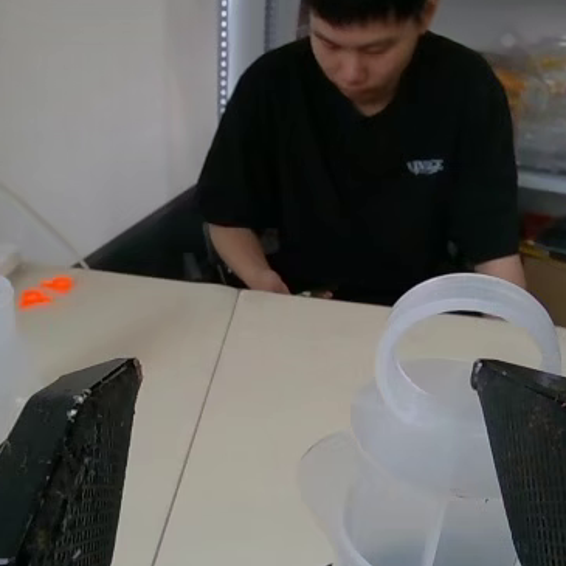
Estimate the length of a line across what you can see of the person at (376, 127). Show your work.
Actual size ≈ 43.6 cm
Edges: (212, 139), (510, 118)
Size in the image = √((510 − 212)² + (139 − 118)²) = 299 px
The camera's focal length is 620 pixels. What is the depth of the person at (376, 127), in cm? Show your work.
Distance from the camera = focal length × actual size / size in the image = 620 × 43.6 / 299 = 90.4 cm
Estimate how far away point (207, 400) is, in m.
0.55
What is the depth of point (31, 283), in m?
0.72
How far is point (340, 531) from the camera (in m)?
0.14
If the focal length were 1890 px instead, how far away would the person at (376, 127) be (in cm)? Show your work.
Distance from the camera = focal length × actual size / size in the image = 1890 × 43.6 / 299 = 275.6 cm
